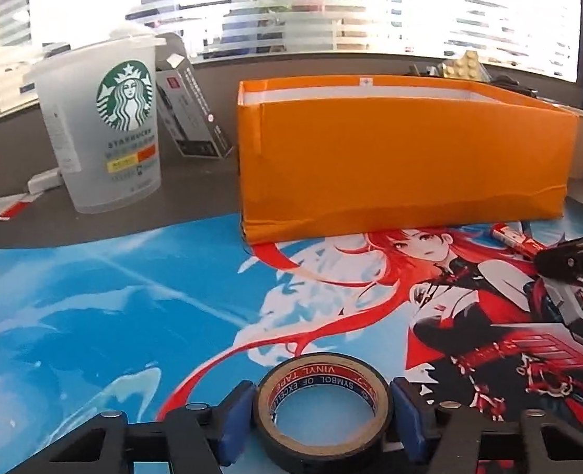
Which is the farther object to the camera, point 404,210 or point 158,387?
point 404,210

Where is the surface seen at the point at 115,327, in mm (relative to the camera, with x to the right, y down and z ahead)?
(-108, 51, 216)

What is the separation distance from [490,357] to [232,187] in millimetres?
309

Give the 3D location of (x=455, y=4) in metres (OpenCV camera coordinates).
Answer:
(0.246, -0.384, 0.506)

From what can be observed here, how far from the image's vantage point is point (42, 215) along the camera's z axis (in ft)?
1.361

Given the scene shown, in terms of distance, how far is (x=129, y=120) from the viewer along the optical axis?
36.4 centimetres

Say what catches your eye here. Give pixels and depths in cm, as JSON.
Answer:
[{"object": "small carton", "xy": [192, 111], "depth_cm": 45.3}, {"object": "orange box", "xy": [404, 169], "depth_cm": 26.8}, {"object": "printed desk mat", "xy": [64, 326], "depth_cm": 22.0}, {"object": "lighter", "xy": [516, 242], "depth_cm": 25.9}]

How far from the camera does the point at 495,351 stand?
17.7cm

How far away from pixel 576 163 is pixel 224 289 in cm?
48.1

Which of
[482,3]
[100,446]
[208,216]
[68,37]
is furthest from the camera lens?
[482,3]

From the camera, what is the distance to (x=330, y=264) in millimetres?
259

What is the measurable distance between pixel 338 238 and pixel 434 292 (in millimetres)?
89

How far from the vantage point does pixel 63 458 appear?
6.6cm

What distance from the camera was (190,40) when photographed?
49.3 cm

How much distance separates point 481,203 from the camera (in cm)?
28.7

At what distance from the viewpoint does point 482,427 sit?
7.9cm

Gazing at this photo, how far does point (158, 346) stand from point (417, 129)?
0.709ft

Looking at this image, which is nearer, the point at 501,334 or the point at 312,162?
the point at 501,334
